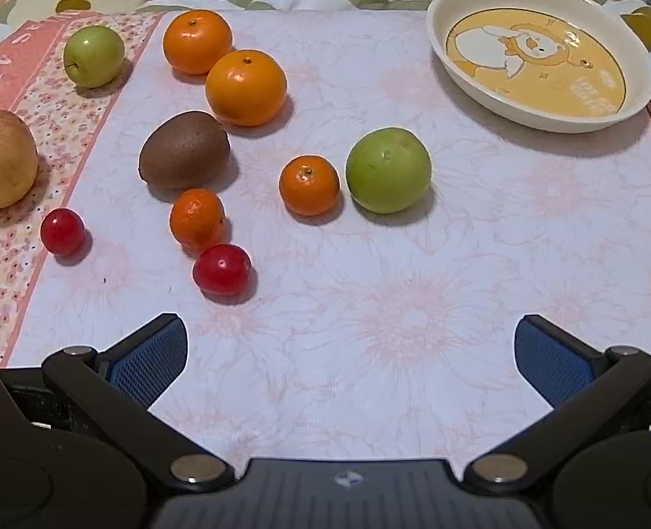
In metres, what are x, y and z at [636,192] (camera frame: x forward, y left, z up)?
(0.323, -0.224, 0.046)

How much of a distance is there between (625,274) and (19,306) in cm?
39.3

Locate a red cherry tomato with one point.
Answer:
[221,270]

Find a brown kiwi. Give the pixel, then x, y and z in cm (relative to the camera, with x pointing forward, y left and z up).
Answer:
(185, 149), at (31.2, 8.9, 7.1)

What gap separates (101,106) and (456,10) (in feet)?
1.043

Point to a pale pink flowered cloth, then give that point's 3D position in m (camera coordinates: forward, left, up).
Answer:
[444, 270], at (0.303, -0.070, -0.004)

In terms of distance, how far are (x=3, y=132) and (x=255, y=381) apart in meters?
0.239

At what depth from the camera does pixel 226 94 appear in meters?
0.336

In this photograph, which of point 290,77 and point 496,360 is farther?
point 290,77

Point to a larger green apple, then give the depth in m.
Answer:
(389, 171), 0.293 m

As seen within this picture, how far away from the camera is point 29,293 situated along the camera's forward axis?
0.991 ft

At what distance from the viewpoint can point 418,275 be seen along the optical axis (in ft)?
0.991

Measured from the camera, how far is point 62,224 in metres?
0.299

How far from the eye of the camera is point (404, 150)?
29.3cm

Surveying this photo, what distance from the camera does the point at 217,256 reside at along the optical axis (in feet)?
0.932

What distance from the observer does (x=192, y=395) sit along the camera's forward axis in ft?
0.886

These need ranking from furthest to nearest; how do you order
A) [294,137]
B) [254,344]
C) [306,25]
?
[306,25]
[294,137]
[254,344]

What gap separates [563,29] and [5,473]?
50.5 centimetres

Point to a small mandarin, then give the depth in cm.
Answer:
(309, 185), 30.5 cm

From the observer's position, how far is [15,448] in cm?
5.8

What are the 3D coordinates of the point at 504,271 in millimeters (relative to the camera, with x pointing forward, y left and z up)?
(300, -108, -6)

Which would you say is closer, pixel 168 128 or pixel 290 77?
pixel 168 128
